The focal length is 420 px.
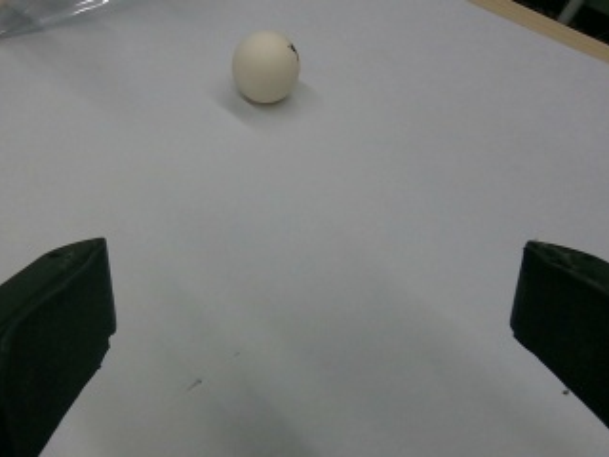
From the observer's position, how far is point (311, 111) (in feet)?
0.835

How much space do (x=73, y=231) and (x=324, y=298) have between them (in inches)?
4.61

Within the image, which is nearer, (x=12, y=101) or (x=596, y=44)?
(x=12, y=101)

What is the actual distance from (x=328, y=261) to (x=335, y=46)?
0.599 ft

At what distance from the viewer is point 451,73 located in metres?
0.301

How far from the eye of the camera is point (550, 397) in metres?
0.173

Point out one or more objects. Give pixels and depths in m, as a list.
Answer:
- ball [265, 65]: 0.227 m

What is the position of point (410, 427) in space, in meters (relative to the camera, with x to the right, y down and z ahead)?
(0.039, 0.074, 0.157)

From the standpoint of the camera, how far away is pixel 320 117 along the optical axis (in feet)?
0.829

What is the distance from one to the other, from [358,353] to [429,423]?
0.036m

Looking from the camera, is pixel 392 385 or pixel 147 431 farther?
pixel 392 385

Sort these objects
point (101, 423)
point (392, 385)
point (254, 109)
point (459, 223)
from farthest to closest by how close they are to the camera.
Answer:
1. point (254, 109)
2. point (459, 223)
3. point (392, 385)
4. point (101, 423)

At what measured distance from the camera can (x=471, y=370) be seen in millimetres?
174

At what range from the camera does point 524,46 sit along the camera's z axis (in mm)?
337

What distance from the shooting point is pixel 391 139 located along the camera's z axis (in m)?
0.250

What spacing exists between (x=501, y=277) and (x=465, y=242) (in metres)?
0.023

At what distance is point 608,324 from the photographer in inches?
2.86

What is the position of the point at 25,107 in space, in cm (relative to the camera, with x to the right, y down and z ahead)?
(-15.6, -6.8, 22.1)
